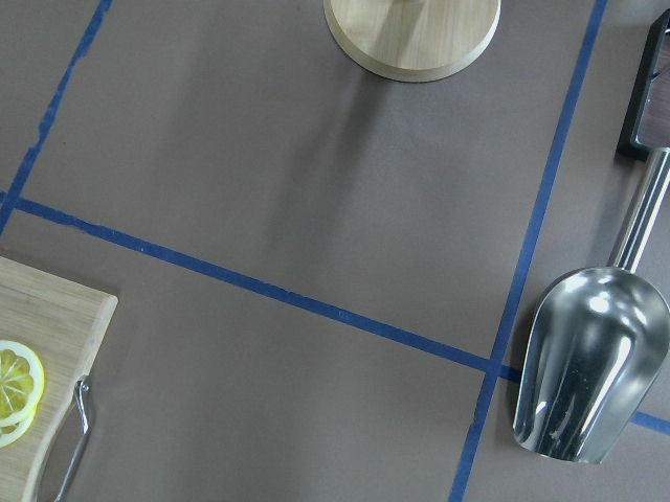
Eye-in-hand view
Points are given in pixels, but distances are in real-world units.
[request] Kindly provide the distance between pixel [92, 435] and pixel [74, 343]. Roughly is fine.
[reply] around 7cm
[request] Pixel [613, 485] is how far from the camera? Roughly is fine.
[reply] around 36cm
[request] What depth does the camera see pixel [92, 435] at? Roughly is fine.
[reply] around 36cm
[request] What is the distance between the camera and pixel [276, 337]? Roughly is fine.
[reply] around 37cm
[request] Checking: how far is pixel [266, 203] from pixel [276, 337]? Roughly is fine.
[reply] around 11cm
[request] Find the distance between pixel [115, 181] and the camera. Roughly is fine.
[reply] around 39cm
